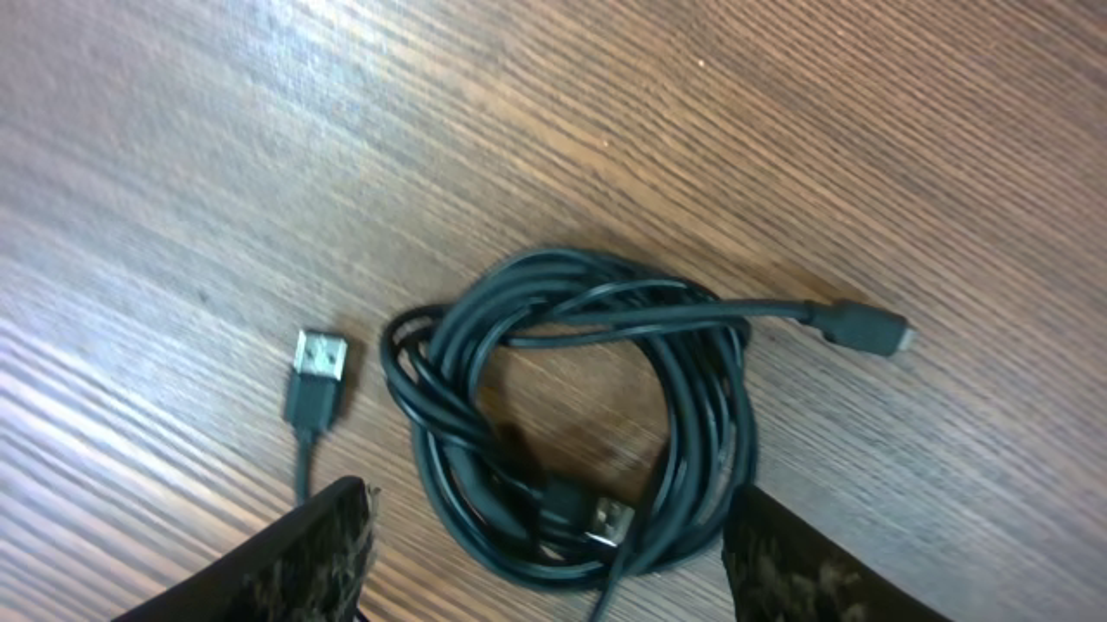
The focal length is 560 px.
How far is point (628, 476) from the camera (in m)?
0.171
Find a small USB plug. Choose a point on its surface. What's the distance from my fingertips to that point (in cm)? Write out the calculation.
Where the fingertips would meet: pixel (548, 511), depth ≈ 9.5 cm
Small USB plug: pixel (313, 403), depth ≈ 16.2 cm
Forward = object depth − fingertip depth = 16.2 − 9.5 = 6.7 cm
Right of the fingertips ≈ -6.9 cm
Down from the fingertips ≈ -0.7 cm
Distance = √(forward² + right² + down²) = √(6.7² + (-6.9)² + (-0.7)²) = 9.6 cm
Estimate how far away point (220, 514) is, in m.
0.176
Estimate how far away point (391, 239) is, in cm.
16.0
